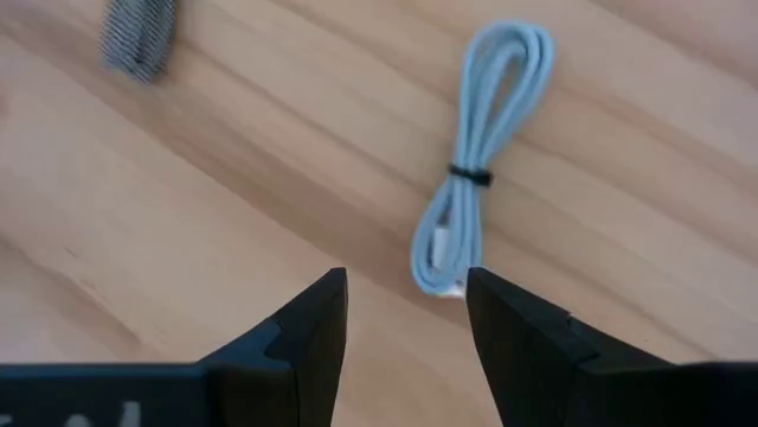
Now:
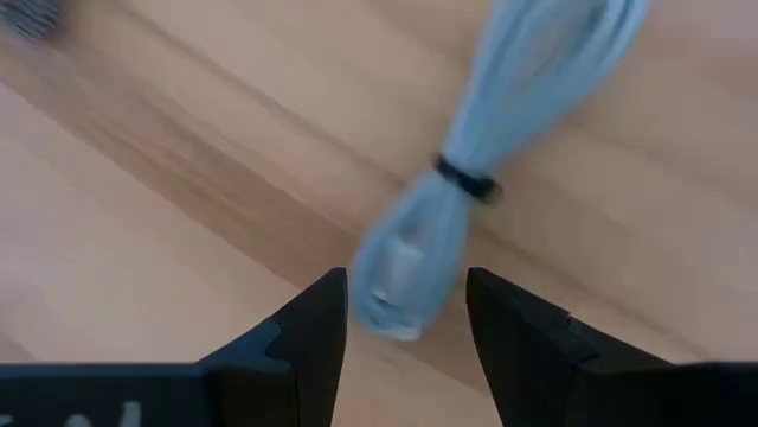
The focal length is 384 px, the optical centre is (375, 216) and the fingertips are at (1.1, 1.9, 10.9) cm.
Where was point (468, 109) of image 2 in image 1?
[463, 128]
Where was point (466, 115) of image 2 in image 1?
[462, 133]
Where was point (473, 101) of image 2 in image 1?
[465, 122]
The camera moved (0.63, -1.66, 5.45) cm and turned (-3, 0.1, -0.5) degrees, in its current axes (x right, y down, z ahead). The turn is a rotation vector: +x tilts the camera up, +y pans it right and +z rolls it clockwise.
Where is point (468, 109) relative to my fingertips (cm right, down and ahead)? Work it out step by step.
Match in image 1: (463, 128)
Lens distortion: small
With the camera's turn undone = (463, 128) rotated by (3, -0.1, 0.5) degrees = (464, 107)
Parallax in x = 464 − 468 = -4 px, too small to triangulate
Depth ≈ 10.3 cm
Right of the camera = (x − centre x) × depth / focal length = (468 − 375) × 10.3 / 384 = 2.5 cm
Down from the camera = (y − centre y) × depth / focal length = (109 − 216) × 10.3 / 384 = -2.9 cm
From the fingertips = (right, down, depth) − fingertips = (2.5, -2.9, 10.3) − (1.1, 1.9, 10.9) = (1.4, -4.8, -0.6) cm
Is that point where the fingertips would close? no
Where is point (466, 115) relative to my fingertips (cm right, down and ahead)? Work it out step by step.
Match in image 1: (462, 133)
Lens distortion: small
With the camera's turn undone = (462, 133) rotated by (3, -0.1, 0.5) degrees = (463, 113)
Parallax in x = 463 − 466 = -3 px, too small to triangulate
Depth ≈ 10.4 cm
Right of the camera = (x − centre x) × depth / focal length = (466 − 375) × 10.4 / 384 = 2.5 cm
Down from the camera = (y − centre y) × depth / focal length = (115 − 216) × 10.4 / 384 = -2.7 cm
From the fingertips = (right, down, depth) − fingertips = (2.5, -2.7, 10.4) − (1.1, 1.9, 10.9) = (1.4, -4.6, -0.5) cm
Is that point where the fingertips would close? no
